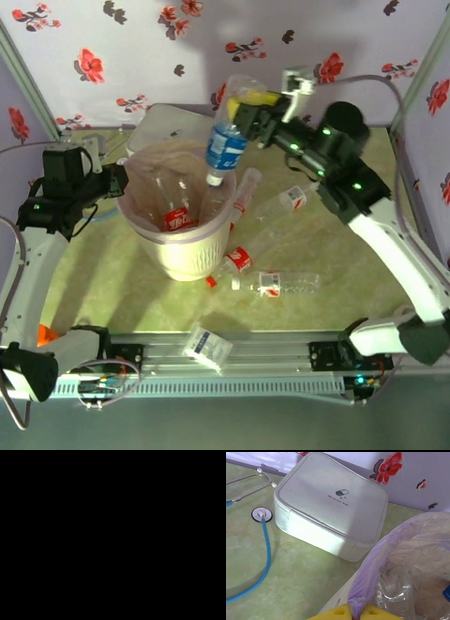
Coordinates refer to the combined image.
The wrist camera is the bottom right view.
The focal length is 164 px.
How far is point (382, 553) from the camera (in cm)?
11.3
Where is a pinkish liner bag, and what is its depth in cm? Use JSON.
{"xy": [366, 577], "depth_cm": 10.0}
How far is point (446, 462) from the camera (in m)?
0.514
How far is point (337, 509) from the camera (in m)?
0.385
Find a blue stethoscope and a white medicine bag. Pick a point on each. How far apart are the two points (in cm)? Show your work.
Blue stethoscope: at (268, 547), depth ≈ 36.7 cm
White medicine bag: at (331, 503), depth ≈ 38.4 cm
Difference across the image ≈ 17.5 cm
Depth difference = 38.4 - 36.7 = 1.7 cm
Total distance = sqrt(difference across the image^2 + depth difference^2) = sqrt(17.5^2 + 1.7^2) = 17.6 cm
